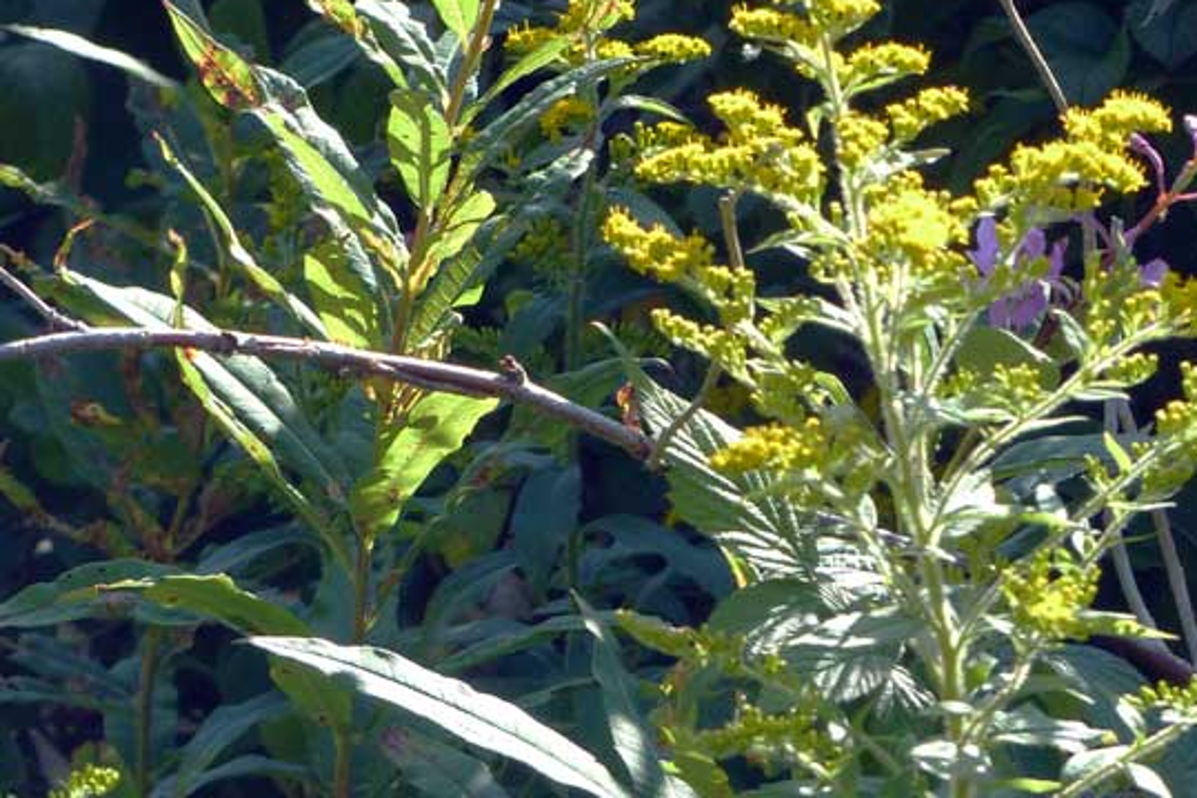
Quick one: depth of the green leaf at pixel (243,407)?
A: 97.0 cm
B: 63.1 cm

A

How much is the distance from the surface at (458,125) to the surface at (121,425)?
A: 20.1 cm
B: 93.9 cm
C: 43.4 cm
D: 9.3 cm

A

Compute the depth of the surface at (1002,125) in camera coordinates.
A: 110.3 cm
B: 223.4 cm

A

If I'm looking through this camera, how far away is the surface at (136,12)?
A: 288.5 cm
B: 145.4 cm

B

Estimate the distance that separates the green leaf at pixel (243,407) and the surface at (1002,125).
A: 25.7 cm
B: 12.6 cm

A

Check whether the distance from the camera to the surface at (121,425) exceeds 230 cm.
A: No
B: Yes

A

What is the distance between the camera and the surface at (458,125)?
A: 55.4 cm
B: 95.8 cm
C: 32.0 cm
D: 166.0 cm

B

